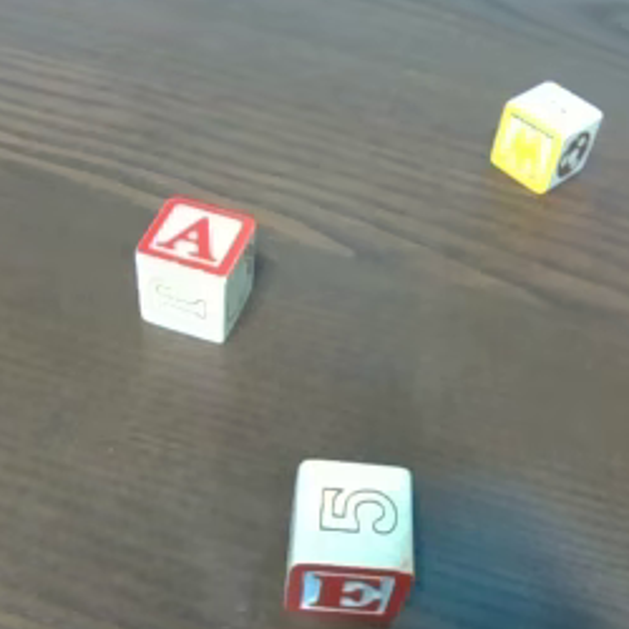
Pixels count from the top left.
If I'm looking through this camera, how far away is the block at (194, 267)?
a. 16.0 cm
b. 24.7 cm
b
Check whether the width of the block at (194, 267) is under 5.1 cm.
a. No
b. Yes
b
